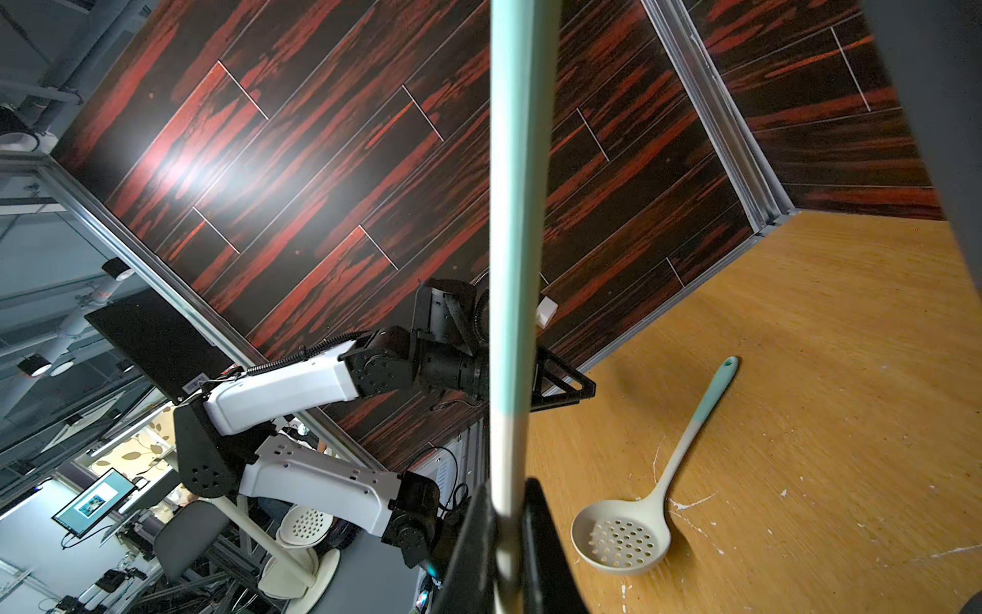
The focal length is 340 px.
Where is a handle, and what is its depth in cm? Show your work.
Location: (728, 369)
Endpoints: (655, 501), (734, 356)
Apparent size = √((734 - 655)² + (501 - 356)²) = 165 px
True size ≈ 21.2 cm
Depth = focal length × true size / apparent size = 340 × 21.2 / 165 = 43.7 cm
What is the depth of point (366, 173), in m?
0.654
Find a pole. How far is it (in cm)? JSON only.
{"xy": [519, 99], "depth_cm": 4.6}
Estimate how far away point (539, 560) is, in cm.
6.4
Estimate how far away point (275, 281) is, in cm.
71.8
